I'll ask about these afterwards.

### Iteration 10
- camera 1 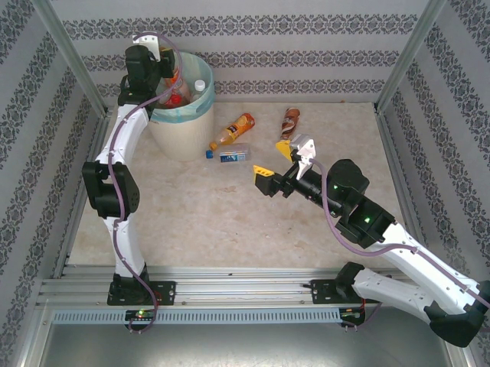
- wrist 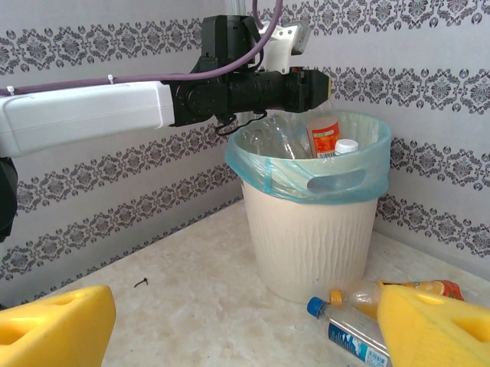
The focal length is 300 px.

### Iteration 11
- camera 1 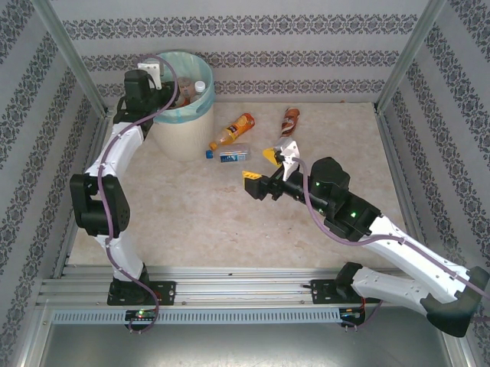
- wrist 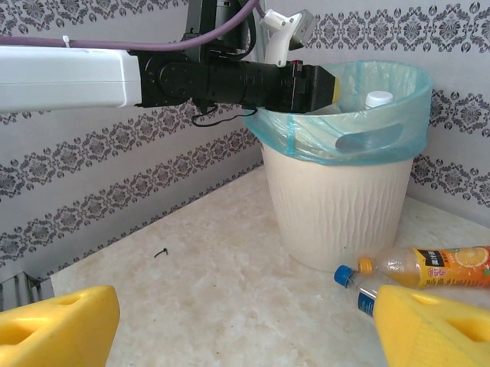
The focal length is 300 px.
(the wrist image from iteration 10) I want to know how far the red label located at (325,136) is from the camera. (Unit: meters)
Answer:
Roughly 0.516 m.
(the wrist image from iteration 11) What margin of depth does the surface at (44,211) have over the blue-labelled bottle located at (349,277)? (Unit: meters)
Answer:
The surface at (44,211) is farther by 0.170 m.
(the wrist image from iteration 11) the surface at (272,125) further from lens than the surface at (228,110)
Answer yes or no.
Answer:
No.
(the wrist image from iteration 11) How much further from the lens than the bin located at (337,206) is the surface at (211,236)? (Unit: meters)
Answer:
Looks like 0.228 m.
